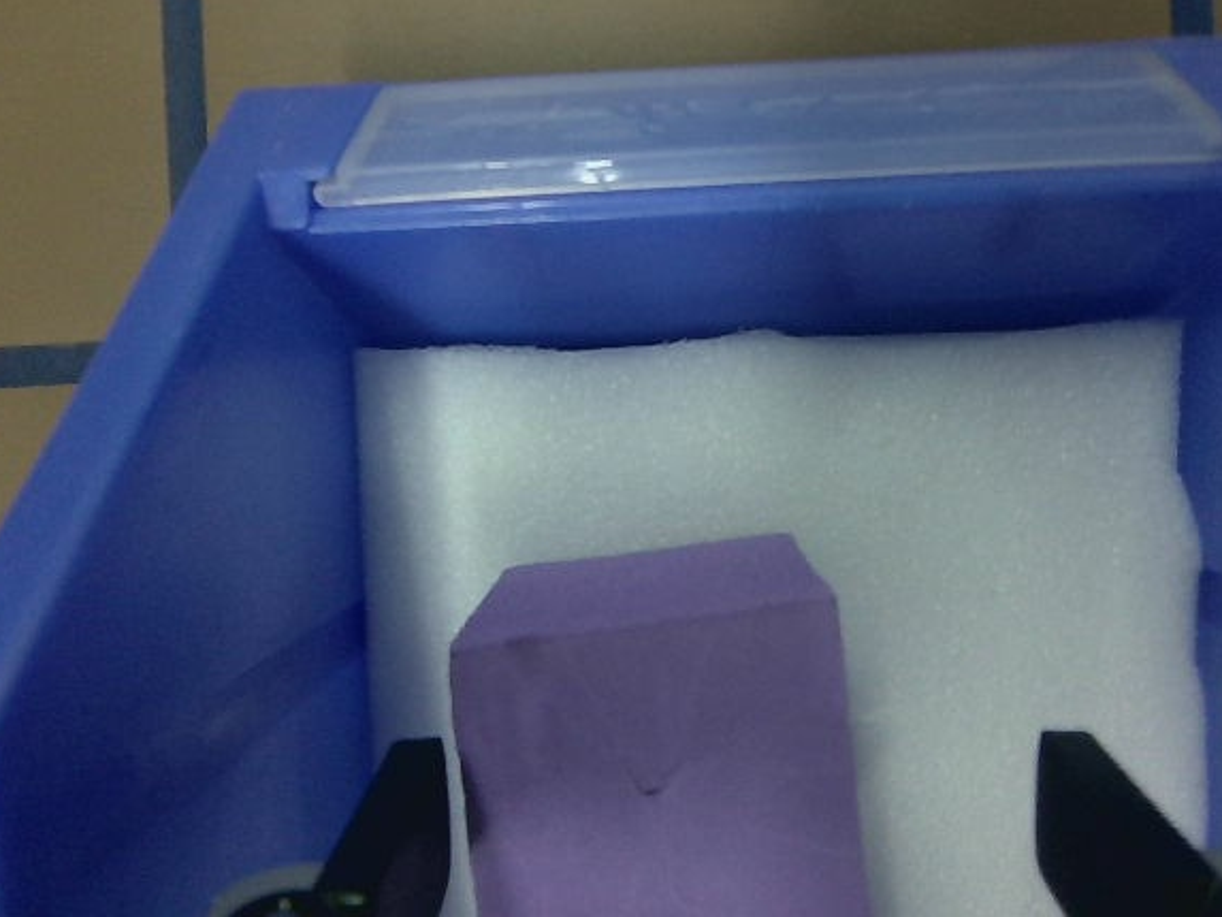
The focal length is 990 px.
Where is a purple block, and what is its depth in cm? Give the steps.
Position in the image: (653, 749)
Edges: (460, 765), (850, 722)
Size in the image = √((850 - 460)² + (765 - 722)²) = 392 px
Real size ≈ 5.8 cm
Distance from the camera = focal length · real size / size in the image = 990 · 5.8 / 392 = 14.6 cm
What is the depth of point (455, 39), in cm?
23.5
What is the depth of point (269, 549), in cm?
16.7
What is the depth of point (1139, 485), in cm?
20.1
